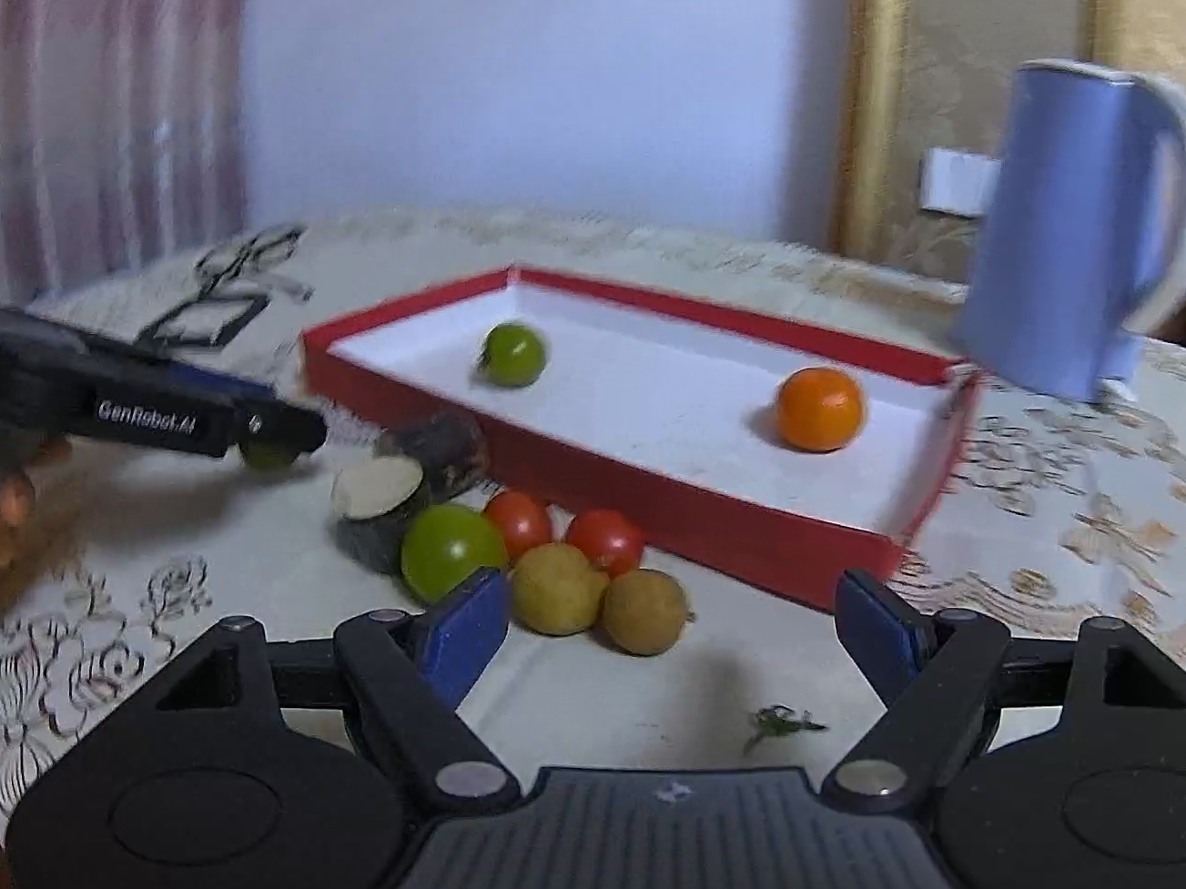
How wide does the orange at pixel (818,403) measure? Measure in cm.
Close to 4.2 centimeters.
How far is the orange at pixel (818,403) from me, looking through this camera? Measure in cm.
That's 30.6 centimeters.
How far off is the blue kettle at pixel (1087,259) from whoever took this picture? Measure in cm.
The camera is 38.0 centimeters from the blue kettle at pixel (1087,259).
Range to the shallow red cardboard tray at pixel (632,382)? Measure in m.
About 0.376 meters from the camera.
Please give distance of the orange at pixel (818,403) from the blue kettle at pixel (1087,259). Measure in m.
They're about 0.240 meters apart.
